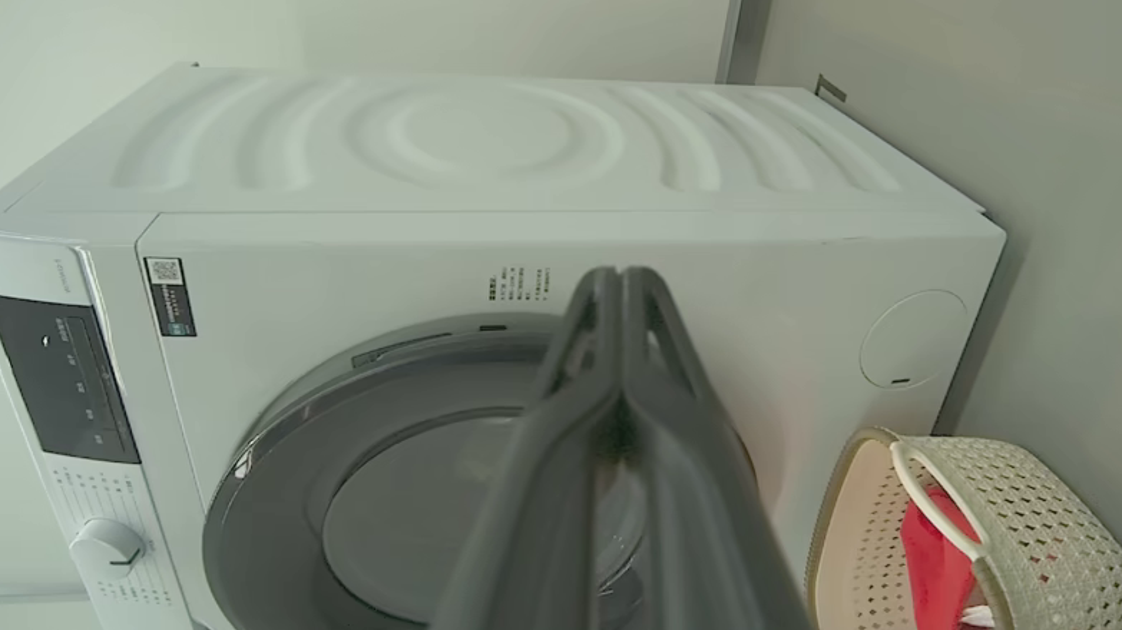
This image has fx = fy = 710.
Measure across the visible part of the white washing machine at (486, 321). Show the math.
True size ≈ 68.6 cm
Edges: (40, 471), (929, 173)
Size in the image = √((929 − 40)² + (471 − 173)²) = 938 px
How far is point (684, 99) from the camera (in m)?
0.649
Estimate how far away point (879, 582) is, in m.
0.629
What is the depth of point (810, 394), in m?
0.546
